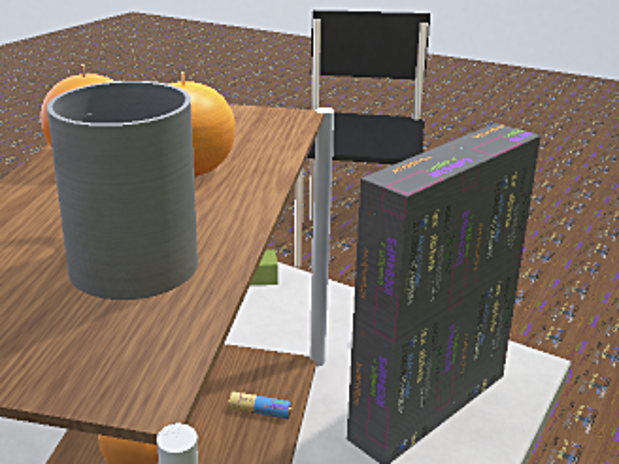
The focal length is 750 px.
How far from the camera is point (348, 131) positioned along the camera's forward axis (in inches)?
106.24

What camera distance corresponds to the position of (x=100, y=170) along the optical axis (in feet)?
1.344

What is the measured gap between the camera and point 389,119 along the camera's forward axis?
2813 mm

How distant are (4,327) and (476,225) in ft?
1.521

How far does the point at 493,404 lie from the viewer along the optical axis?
86.6 cm

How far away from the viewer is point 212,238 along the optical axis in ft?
1.712

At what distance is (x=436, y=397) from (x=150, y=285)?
0.440m

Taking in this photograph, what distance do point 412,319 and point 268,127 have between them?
0.226m

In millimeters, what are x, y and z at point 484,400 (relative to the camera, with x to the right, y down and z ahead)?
(191, 186, 871)

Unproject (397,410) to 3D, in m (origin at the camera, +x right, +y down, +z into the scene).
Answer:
(0.083, 0.171, 0.751)

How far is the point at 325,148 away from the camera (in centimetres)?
77.9

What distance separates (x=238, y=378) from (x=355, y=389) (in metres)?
0.167

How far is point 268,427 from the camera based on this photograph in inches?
31.79

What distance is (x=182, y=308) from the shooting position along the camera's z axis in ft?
1.459

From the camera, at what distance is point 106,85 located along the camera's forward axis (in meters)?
0.467

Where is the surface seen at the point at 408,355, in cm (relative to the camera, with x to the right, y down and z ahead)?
(9.2, 11.6, 73.0)
